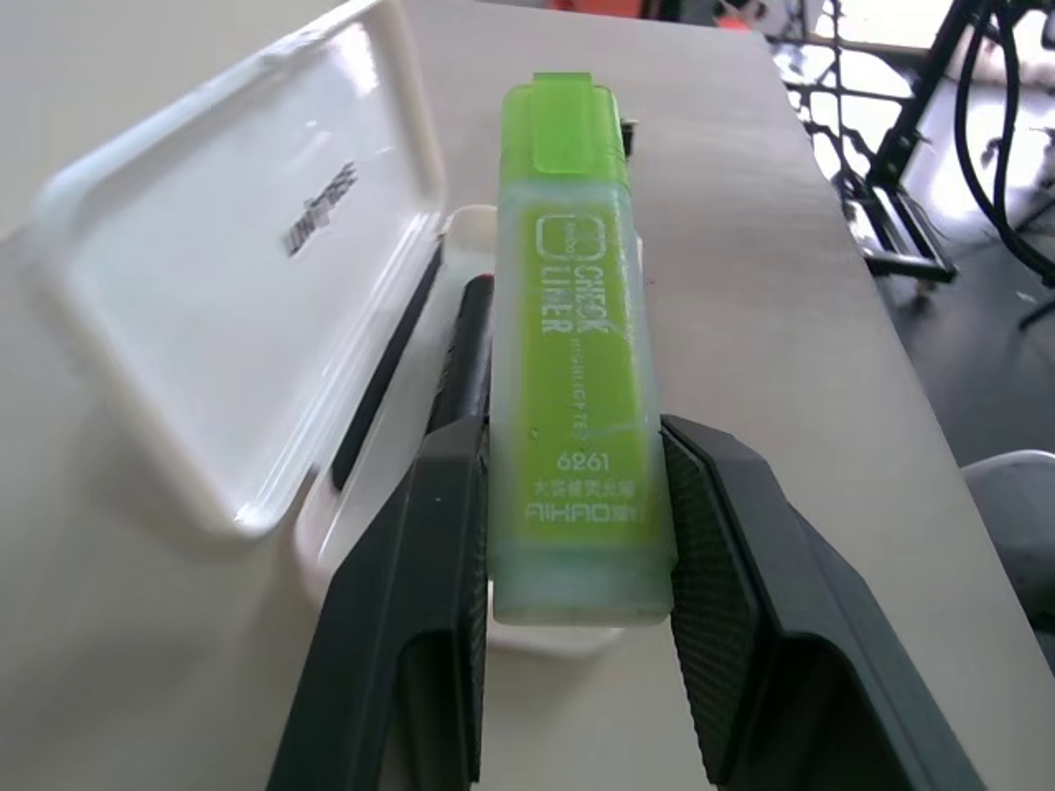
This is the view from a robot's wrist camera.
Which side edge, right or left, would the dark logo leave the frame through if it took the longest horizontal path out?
right
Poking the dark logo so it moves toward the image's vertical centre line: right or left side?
left
